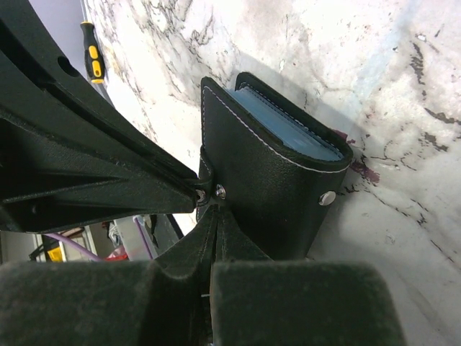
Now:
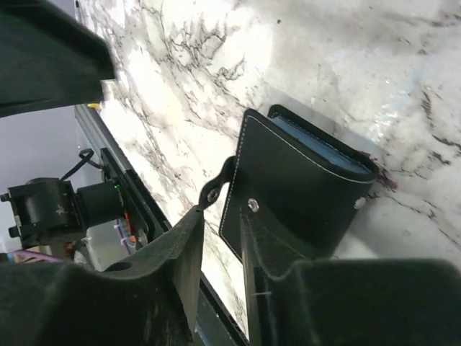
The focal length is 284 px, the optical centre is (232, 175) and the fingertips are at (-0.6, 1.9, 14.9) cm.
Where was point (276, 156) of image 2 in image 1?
[232, 136]
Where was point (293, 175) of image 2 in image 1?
[249, 160]
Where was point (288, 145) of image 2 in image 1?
[240, 122]
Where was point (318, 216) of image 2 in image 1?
[279, 212]
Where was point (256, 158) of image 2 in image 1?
[216, 138]
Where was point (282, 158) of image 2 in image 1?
[237, 138]
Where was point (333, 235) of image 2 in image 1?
[299, 236]
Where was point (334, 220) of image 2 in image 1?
[297, 218]
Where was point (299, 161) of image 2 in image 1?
[252, 143]
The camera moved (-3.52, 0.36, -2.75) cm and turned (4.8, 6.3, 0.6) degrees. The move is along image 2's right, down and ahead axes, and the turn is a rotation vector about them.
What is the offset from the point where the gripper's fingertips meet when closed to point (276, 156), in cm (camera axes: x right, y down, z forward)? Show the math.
In image 1: (232, 136)
Lens distortion: small
Corrected for the turn = (232, 136) rotated by (-4.8, -6.3, -0.6) degrees = (200, 160)
Shift in x = 200 - 276 = -76 px
Pixels from centre = 200 - 232 = -32 px
Depth = (focal length * move right - pixels from centre * move ahead) / shift = (284 * (-3.52) - (-32) * (-2.75)) / (-76) = (-999.68 - 88) / (-76) = -1087.68 / (-76) = 14.3 cm
Right of the camera = (x - centre x) * depth / focal length = (276 - 232) * 14.3 / 284 = 2.2 cm
Down from the camera = (y - centre y) * depth / focal length = (156 - 175) * 14.3 / 284 = -1.0 cm
From the fingertips = (right, down, depth) - fingertips = (2.2, -1.0, 14.3) - (-0.6, 1.9, 14.9) = (2.8, -2.9, -0.6) cm
Between the fingers? no
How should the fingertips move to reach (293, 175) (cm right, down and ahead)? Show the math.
In image 1: (249, 160)
Lens distortion: small
Corrected for the turn = (249, 160) rotated by (-4.8, -6.3, -0.6) degrees = (218, 184)
Shift in x = 218 - 293 = -75 px
Pixels from centre = 218 - 232 = -14 px
Depth = (focal length * move right - pixels from centre * move ahead) / shift = (284 * (-3.52) - (-14) * (-2.75)) / (-75) = (-999.68 - 38.5) / (-75) = -1038.18 / (-75) = 13.8 cm
Right of the camera = (x - centre x) * depth / focal length = (293 - 232) * 13.8 / 284 = 3.0 cm
Down from the camera = (y - centre y) * depth / focal length = (175 - 175) * 13.8 / 284 = 0.0 cm
From the fingertips = (right, down, depth) - fingertips = (3.0, 0.0, 13.8) - (-0.6, 1.9, 14.9) = (3.6, -1.9, -1.1) cm
Between the fingers? no
